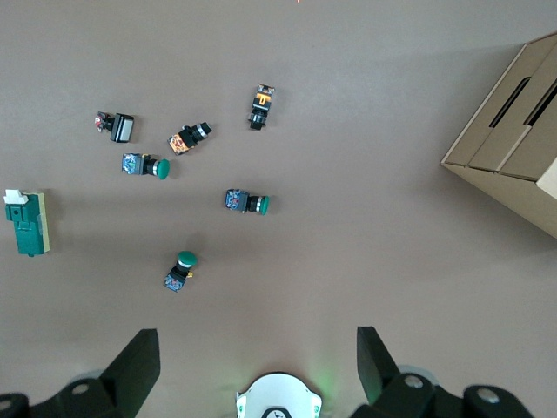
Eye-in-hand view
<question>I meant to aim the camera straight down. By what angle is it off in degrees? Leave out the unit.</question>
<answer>13</answer>
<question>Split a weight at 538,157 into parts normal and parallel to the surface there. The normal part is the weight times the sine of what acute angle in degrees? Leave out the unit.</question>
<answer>1</answer>
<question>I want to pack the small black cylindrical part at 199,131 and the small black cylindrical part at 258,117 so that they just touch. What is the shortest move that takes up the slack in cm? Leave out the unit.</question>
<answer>7</answer>
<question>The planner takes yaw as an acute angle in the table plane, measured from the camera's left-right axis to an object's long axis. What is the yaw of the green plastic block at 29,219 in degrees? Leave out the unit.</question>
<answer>89</answer>
